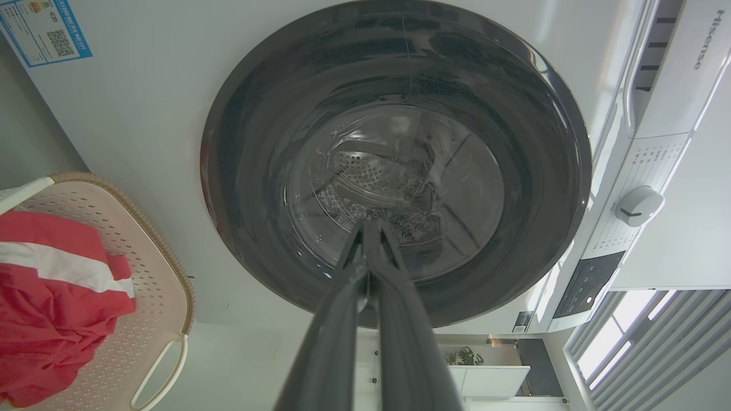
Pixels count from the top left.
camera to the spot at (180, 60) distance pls 0.285 metres
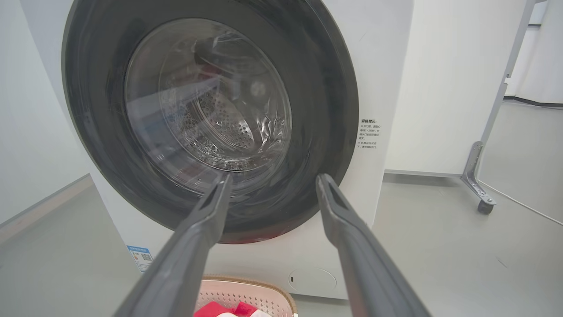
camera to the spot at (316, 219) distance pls 0.415 metres
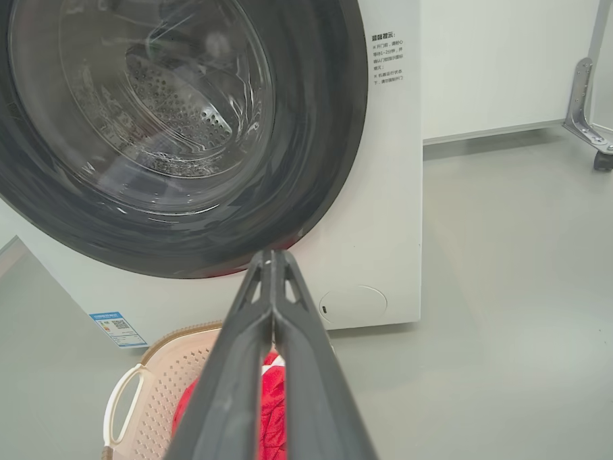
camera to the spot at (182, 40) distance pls 0.378 metres
